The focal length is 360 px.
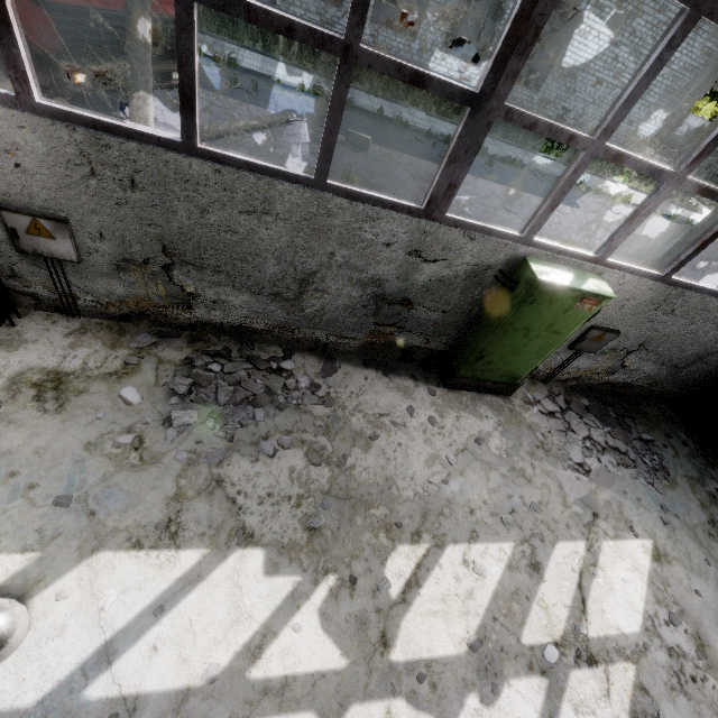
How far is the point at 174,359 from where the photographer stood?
5.06m

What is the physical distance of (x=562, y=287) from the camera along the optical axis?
4746 mm

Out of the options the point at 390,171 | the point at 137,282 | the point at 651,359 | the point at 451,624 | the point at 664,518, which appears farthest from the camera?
the point at 390,171

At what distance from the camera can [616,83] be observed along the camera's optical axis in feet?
78.0

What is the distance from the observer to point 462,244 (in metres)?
4.64

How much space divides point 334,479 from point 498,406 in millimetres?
3431

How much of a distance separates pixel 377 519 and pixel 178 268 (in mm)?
4059

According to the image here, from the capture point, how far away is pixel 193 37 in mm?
2932

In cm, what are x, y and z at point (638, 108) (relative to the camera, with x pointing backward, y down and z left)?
(-2503, -1748, -1952)

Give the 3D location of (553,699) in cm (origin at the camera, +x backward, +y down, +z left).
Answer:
(-390, 370, -211)

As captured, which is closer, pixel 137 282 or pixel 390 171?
pixel 137 282

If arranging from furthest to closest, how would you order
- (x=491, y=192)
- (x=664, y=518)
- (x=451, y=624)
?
(x=491, y=192), (x=664, y=518), (x=451, y=624)

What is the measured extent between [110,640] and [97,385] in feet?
9.05

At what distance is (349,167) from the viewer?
11.3m

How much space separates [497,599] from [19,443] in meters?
5.73

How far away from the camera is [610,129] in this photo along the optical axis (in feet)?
12.3

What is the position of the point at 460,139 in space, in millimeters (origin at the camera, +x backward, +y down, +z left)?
(-3705, -2264, -1048)

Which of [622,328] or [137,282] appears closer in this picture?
[137,282]

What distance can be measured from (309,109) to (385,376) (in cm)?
1243

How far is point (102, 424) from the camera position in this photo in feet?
13.9

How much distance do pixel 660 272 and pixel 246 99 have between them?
13.2 m

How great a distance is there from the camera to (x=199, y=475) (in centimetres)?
421

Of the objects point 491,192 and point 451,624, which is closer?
point 451,624
